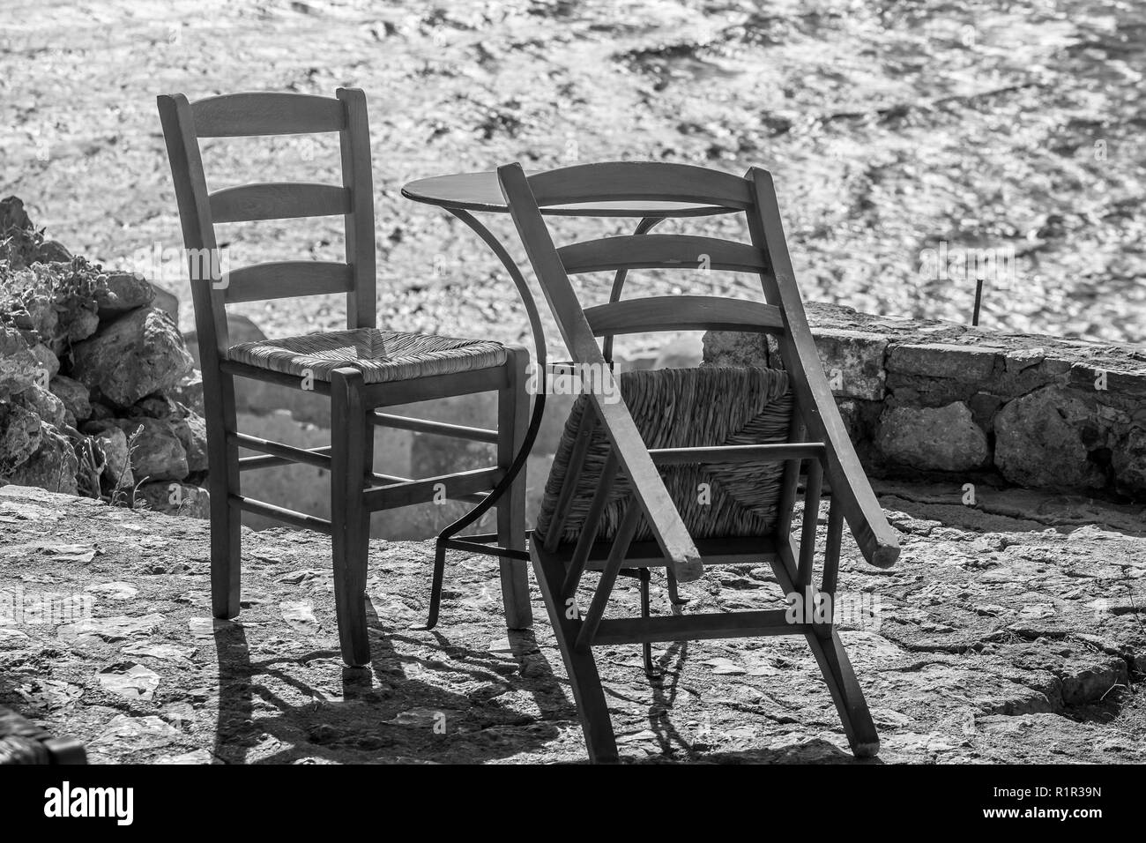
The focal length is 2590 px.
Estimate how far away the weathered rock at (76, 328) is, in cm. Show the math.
Opposite edges: (52, 345), (99, 317)
Physical size: about 15.3 cm
Apparent size = sqrt((99 - 52)^2 + (345 - 317)^2) = 55 px
Distance from the camera = focal length * physical size / apparent size = 2590 * 15.3 / 55 = 720.5 cm
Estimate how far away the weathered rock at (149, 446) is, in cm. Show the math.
Opposite edges: (117, 419), (187, 475)
Physical size: about 25.3 cm
Apparent size = sqrt((187 - 117)^2 + (475 - 419)^2) = 90 px
Distance from the camera = focal length * physical size / apparent size = 2590 * 25.3 / 90 = 728.1 cm
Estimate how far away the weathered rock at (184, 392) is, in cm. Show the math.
Opposite edges: (196, 370), (196, 414)
Physical size: about 14.0 cm
Apparent size = 414 - 370 = 44 px
Distance from the camera = focal length * physical size / apparent size = 2590 * 14.0 / 44 = 824.1 cm
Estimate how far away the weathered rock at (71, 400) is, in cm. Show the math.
Opposite edges: (60, 374), (86, 420)
Physical size: about 14.7 cm
Apparent size = sqrt((86 - 60)^2 + (420 - 374)^2) = 53 px
Distance from the camera = focal length * physical size / apparent size = 2590 * 14.7 / 53 = 718.4 cm
